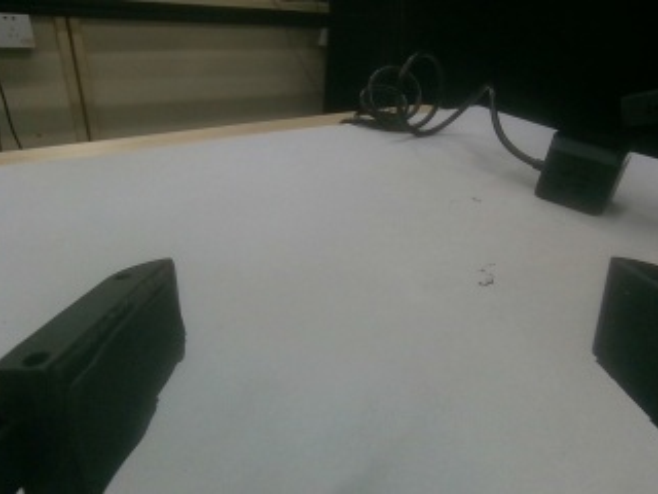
Query: Which is further off, the surface at 56,151 or the surface at 443,400?
A. the surface at 443,400 B. the surface at 56,151
Result: B
Query: Looking at this photo, what's the depth of the surface at 482,420?
A. 0.495 m B. 0.301 m C. 0.183 m D. 0.111 m
Result: C
Query: How much farther than the surface at 467,210 is the surface at 315,108 from the camera?
A. 0.860 m B. 2.577 m C. 0.497 m D. 1.489 m
Result: D
Query: How far does the surface at 443,400 sit from the surface at 56,151?
A. 0.107 m B. 0.209 m C. 0.055 m D. 0.408 m
Result: D
Query: Give me the depth of the surface at 572,472.
A. 0.076 m B. 0.016 m C. 0.166 m D. 0.035 m
Result: C
Query: Distance of the surface at 379,182 from camera < 0.9 m?
A. Yes B. No
Result: A
Query: Roughly how far is the surface at 315,108 from the surface at 482,420 in the actual scene?
A. 0.442 m B. 0.889 m C. 1.790 m D. 0.219 m
Result: C
